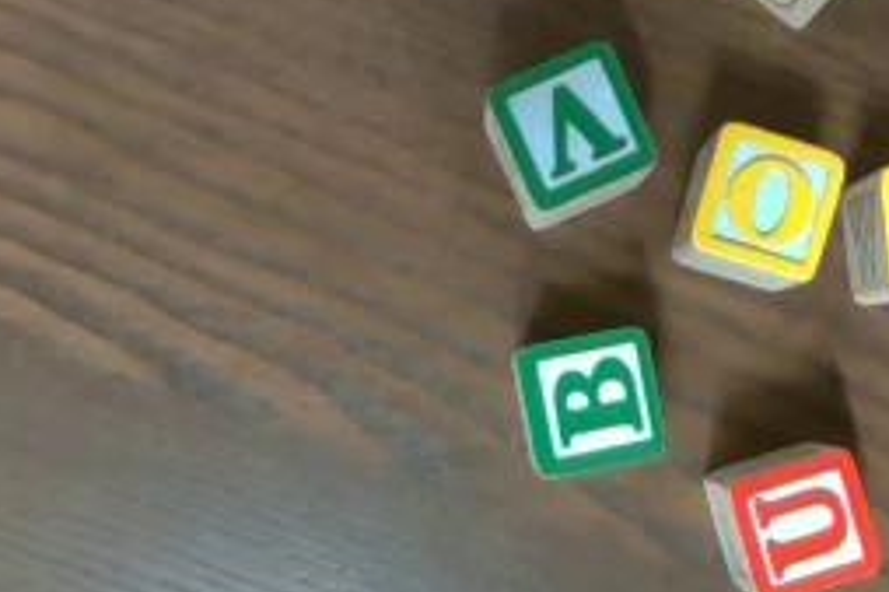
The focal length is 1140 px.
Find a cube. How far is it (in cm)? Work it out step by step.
Location: (568, 131)
Endpoints: (540, 68), (601, 206)
Apparent span = √((601 − 540)² + (206 − 68)²) = 151 px
Real span ≈ 3.3 cm
Distance = focal length × real span ÷ apparent span = 1140 × 3.3 ÷ 151 = 24.9 cm
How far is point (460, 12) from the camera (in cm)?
27.9
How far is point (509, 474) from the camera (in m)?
0.29
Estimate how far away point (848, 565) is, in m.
0.26
